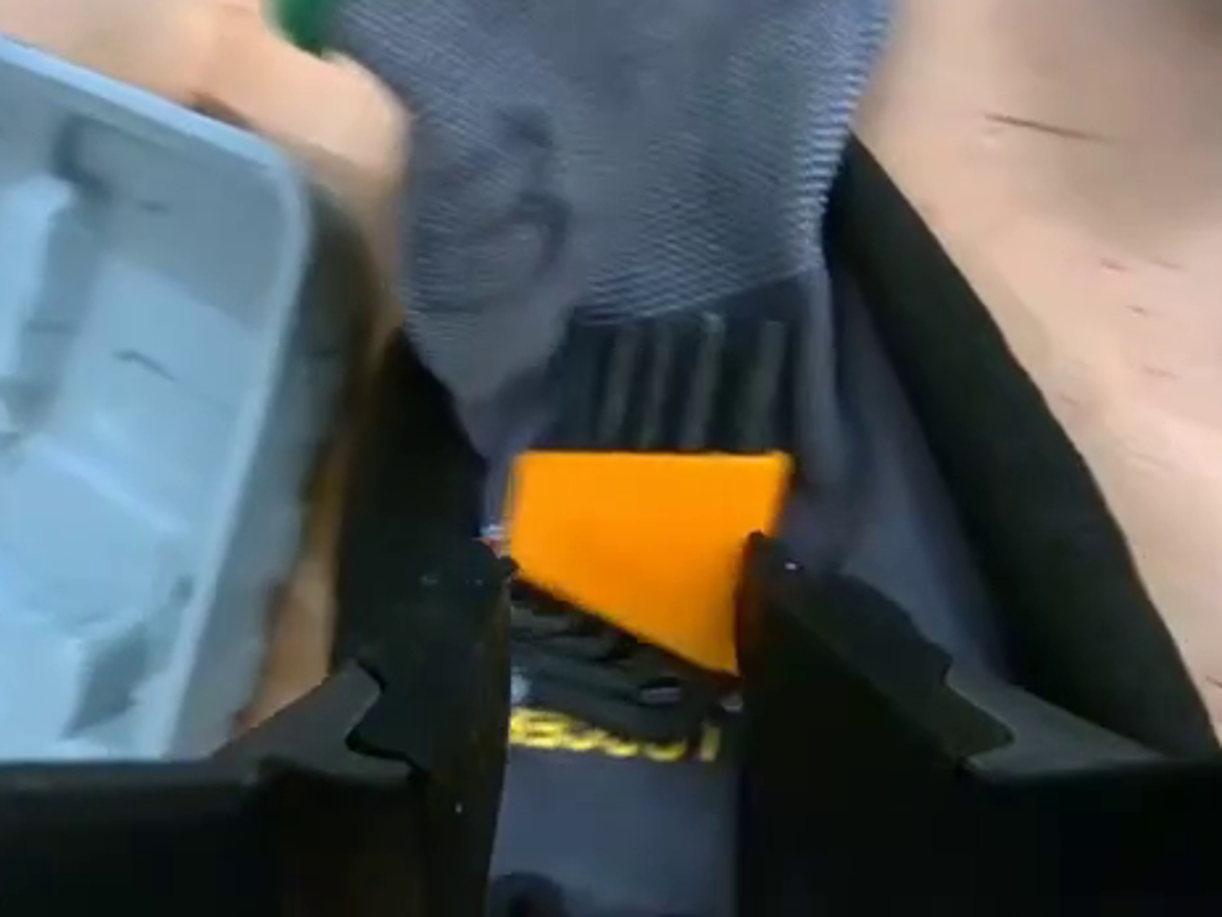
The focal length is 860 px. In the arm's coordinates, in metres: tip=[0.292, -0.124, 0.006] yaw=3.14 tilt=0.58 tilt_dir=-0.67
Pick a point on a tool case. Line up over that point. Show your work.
Tool case: pixel (30, 262)
Where the gripper would land: (640, 589)
Offset right in the picture ≈ -0.119 m
Offset up in the picture ≈ 0.052 m
Picture right, in the arm's axes = (cos(yaw), sin(yaw)) = (cos(3.14), sin(3.14)) = (-1.000, 0.002)
Picture up, in the arm's axes = (-sin(yaw), cos(yaw)) = (-0.002, -1.000)
Move = offset right * picture right + offset up * picture up = -0.119 * (-1.000, 0.002) + 0.052 * (-0.002, -1.000) = (0.119, -0.052) m
Target = tip + move = (0.292, -0.124) + (0.119, -0.052) = (0.411, -0.176) m
Length of the move = sqrt(0.119^2 + (-0.052)^2) = 0.130 m
Lined up before moving (within 0.02 m)? 0.130 >= 0.02, so no
